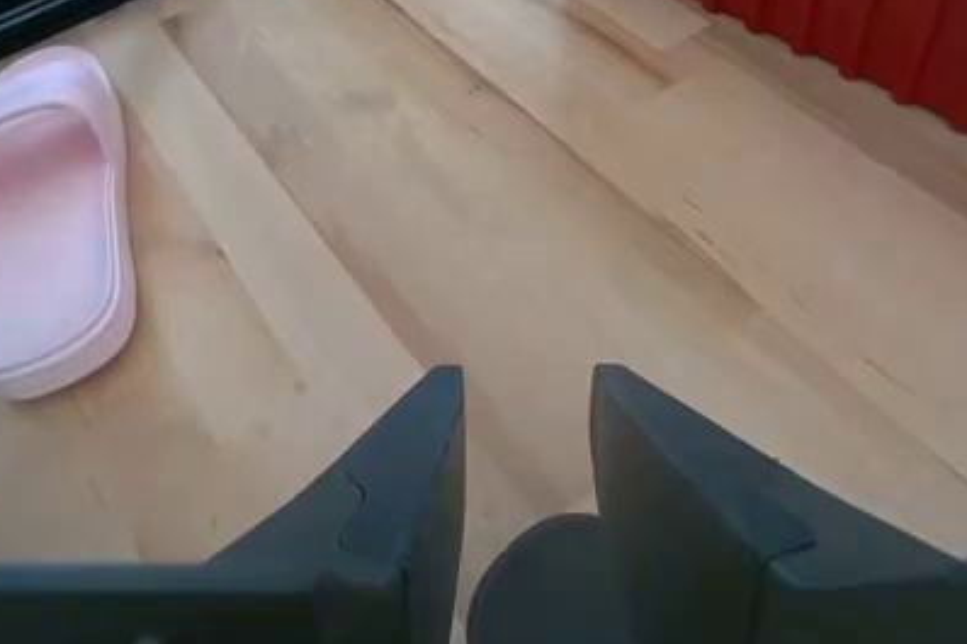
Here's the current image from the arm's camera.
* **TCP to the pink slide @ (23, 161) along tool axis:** 0.316 meters.
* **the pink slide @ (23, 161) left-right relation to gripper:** Left.
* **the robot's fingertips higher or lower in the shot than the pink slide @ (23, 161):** Lower.
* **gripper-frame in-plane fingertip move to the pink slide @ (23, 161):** Left 0.249 meters / down 0.045 meters.
